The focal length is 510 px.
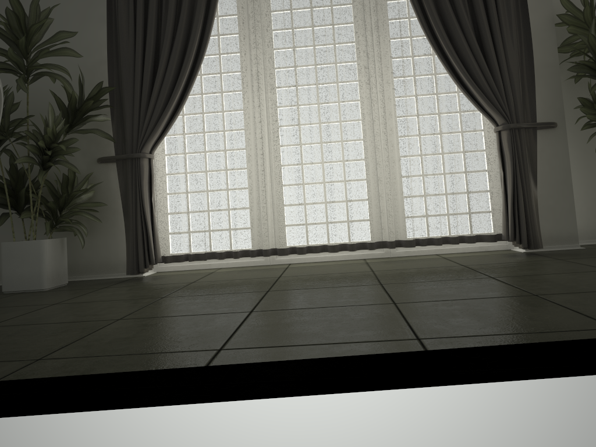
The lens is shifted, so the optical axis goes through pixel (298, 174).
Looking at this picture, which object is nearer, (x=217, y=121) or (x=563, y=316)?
(x=563, y=316)

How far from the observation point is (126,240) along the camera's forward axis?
13.0 feet

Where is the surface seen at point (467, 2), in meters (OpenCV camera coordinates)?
(1.29, -1.31, 3.90)

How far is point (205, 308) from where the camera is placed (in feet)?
7.85

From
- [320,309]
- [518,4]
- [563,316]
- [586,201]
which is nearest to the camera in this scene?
[563,316]

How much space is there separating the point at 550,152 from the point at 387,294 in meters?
2.29

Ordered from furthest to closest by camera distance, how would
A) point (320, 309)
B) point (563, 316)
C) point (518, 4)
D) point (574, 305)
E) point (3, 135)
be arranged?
1. point (518, 4)
2. point (3, 135)
3. point (320, 309)
4. point (574, 305)
5. point (563, 316)

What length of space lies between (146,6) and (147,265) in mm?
2041

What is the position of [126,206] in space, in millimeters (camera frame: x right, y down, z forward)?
(-1339, 249, 4001)

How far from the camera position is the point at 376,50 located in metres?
4.03

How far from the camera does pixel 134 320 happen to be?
2.19 m

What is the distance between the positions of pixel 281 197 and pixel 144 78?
4.58ft

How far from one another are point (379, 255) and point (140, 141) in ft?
6.91

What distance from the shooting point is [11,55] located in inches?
131

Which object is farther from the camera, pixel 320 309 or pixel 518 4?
pixel 518 4

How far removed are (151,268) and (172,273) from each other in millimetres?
214

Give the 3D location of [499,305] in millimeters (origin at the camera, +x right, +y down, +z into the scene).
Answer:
(777, 504, 1980)

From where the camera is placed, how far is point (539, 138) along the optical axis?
3984 millimetres

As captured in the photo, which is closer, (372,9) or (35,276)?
(35,276)

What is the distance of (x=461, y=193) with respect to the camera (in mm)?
3972

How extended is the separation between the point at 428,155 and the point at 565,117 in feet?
4.23

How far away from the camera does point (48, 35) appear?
4.32 metres

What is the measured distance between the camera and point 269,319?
2.03m
